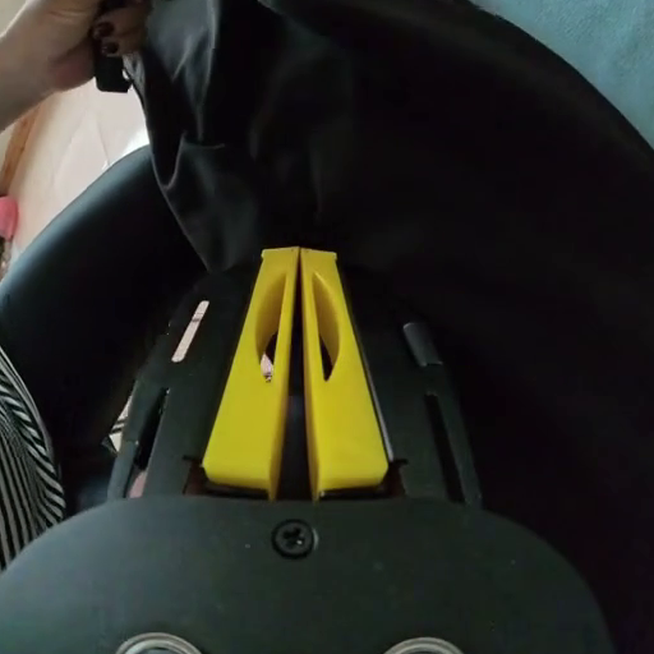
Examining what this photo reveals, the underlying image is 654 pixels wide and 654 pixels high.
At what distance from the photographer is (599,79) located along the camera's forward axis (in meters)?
0.148

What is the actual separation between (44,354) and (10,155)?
4100 mm

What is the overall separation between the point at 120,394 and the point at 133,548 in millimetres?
443

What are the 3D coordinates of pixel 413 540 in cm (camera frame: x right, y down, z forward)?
(1.4, 3.4, 5.2)

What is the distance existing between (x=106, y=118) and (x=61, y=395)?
2087mm

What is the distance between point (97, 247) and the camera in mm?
325

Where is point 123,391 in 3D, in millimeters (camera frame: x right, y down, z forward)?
(-258, 91, 417)

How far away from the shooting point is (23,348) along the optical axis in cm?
33.8

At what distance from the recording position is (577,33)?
147mm

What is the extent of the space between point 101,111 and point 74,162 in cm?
43.5

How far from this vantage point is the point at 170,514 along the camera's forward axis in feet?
0.166

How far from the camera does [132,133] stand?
1.496 m

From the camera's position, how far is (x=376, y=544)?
0.051 metres

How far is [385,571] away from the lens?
0.048 metres

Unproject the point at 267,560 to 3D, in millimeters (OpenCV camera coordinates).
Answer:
(-8, 35, 48)

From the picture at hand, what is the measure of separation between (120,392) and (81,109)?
2.613 metres

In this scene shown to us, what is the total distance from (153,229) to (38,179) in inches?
126.53

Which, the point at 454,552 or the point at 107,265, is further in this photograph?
the point at 107,265

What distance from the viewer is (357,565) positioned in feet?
0.160

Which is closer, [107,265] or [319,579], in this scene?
[319,579]
